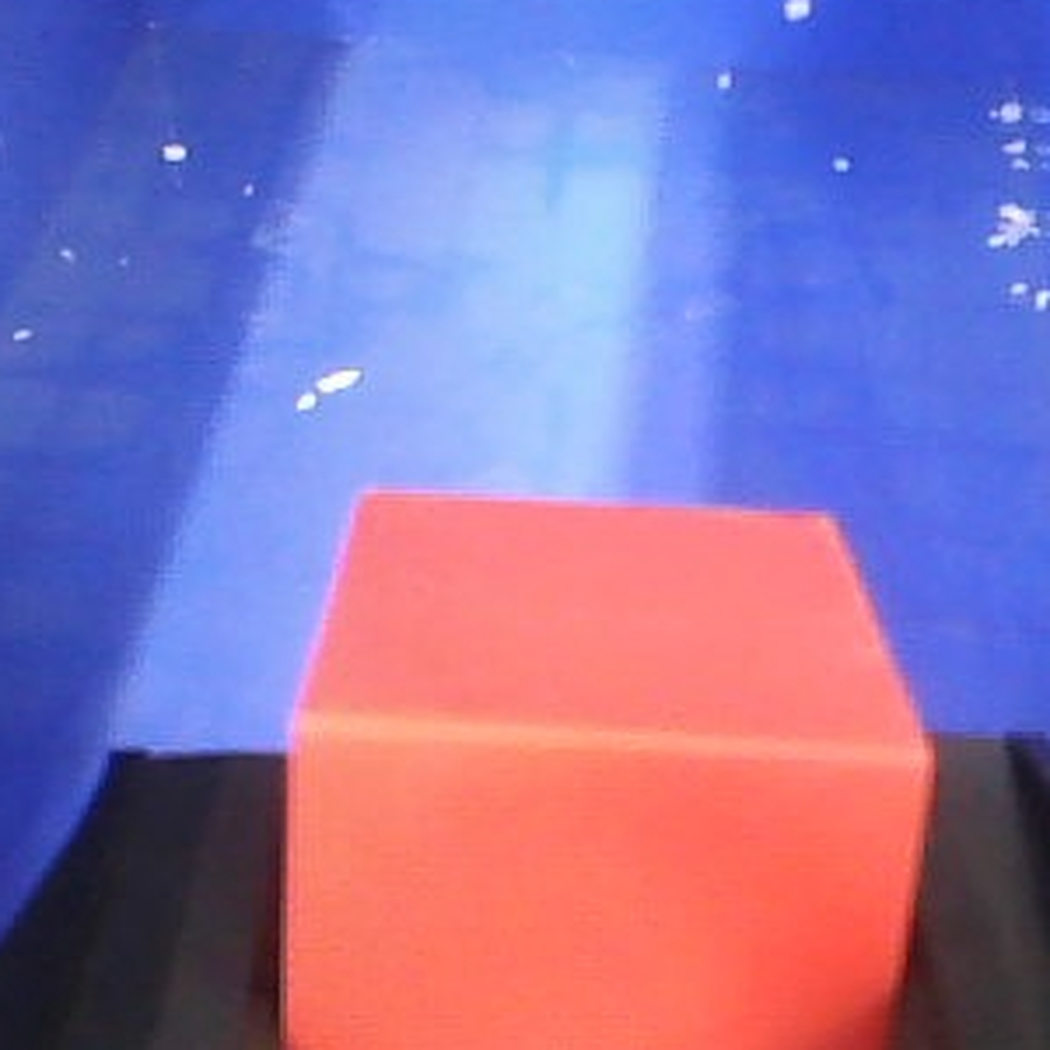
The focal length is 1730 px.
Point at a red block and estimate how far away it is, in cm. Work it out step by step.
Pixel: (607, 873)
Endpoints: (285, 862), (918, 893)
Span in pixels = √((918 − 285)² + (893 − 862)²) = 634 px
Real span ≈ 3.4 cm
Distance from the camera = focal length × real span / span in pixels = 1730 × 3.4 / 634 = 9.3 cm
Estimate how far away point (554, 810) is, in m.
0.092
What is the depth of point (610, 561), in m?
0.114
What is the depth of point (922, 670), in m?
0.420
